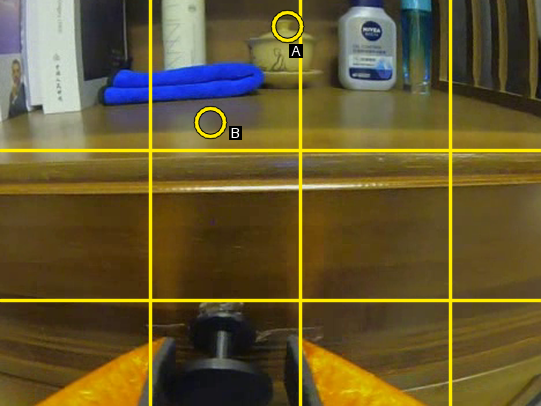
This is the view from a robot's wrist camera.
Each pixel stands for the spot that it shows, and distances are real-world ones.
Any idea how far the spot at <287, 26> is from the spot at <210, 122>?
9.5 inches

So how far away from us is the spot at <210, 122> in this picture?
7.5 inches

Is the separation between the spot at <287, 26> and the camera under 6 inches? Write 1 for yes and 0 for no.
0

